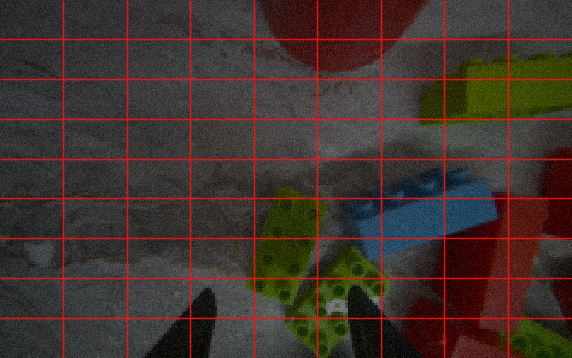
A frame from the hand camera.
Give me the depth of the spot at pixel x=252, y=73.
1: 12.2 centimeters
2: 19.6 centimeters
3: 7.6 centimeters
1
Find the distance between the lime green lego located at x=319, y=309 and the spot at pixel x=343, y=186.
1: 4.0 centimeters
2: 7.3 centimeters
2
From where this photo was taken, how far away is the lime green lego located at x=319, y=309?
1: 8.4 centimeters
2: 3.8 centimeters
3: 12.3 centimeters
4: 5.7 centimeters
3
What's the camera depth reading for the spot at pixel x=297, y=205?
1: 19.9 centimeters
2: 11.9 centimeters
2
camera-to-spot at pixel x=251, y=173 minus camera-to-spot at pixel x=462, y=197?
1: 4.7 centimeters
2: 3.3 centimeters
2
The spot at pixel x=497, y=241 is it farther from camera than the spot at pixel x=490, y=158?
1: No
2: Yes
1
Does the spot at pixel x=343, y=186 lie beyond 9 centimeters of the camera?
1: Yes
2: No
1
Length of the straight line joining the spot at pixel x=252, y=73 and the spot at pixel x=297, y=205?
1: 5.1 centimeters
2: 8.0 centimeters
2
